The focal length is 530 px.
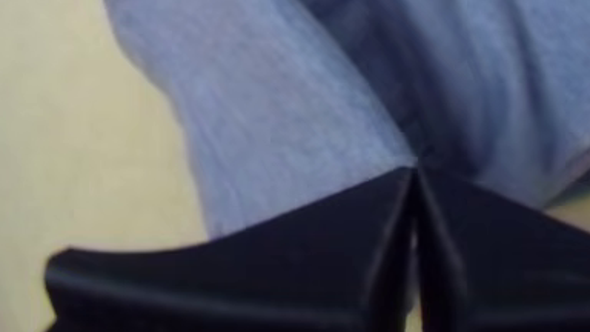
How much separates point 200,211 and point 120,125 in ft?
0.215

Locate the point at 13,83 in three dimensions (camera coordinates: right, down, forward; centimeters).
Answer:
(-18.5, -4.0, 30.5)

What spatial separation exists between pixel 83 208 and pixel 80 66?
3.15 inches

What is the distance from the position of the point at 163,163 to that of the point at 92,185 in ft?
0.184

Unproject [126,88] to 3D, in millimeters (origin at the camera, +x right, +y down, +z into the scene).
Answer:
(-89, -36, 266)

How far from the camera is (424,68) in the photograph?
191mm

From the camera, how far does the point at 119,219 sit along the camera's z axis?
0.284 meters

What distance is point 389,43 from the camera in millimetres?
197

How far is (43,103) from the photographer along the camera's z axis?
295 millimetres

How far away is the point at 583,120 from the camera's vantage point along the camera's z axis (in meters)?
0.170

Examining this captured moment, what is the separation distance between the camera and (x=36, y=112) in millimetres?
299

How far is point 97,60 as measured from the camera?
0.890 feet

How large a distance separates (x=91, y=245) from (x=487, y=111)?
23.4 centimetres

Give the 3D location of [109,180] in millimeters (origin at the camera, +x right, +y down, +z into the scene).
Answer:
(-103, 12, 282)

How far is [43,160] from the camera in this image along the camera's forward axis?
303mm

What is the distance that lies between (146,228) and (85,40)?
0.105 meters

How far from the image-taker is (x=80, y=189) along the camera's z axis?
0.961 feet
